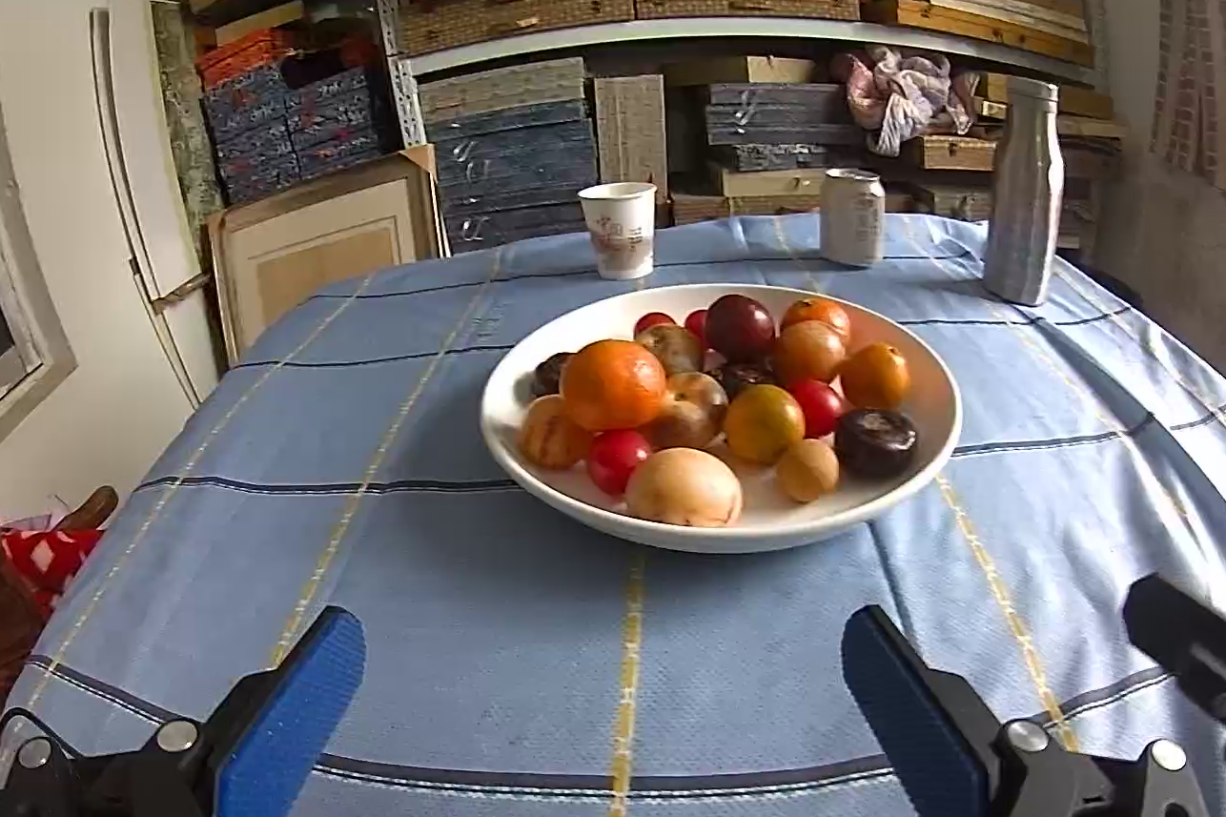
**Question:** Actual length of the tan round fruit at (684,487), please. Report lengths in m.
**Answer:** 0.046 m

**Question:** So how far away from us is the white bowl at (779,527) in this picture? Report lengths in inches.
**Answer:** 8.0 in

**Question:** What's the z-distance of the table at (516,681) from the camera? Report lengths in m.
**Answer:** 0.208 m

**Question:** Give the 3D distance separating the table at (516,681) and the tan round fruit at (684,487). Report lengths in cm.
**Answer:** 9.8 cm

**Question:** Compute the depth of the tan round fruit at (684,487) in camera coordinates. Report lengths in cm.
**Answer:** 22.1 cm

